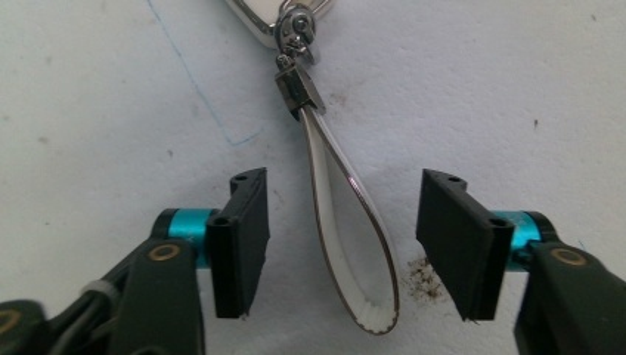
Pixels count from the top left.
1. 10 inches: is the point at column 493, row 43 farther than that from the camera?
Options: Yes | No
No
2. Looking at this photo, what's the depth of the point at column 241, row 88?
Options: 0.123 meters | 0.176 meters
0.123 meters
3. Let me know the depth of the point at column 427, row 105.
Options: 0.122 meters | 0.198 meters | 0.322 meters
0.122 meters
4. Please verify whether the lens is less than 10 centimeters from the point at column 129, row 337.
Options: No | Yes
Yes
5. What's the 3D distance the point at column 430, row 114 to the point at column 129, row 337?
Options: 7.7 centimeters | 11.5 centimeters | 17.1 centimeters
11.5 centimeters
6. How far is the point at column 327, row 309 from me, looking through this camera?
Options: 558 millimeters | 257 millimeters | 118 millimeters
118 millimeters
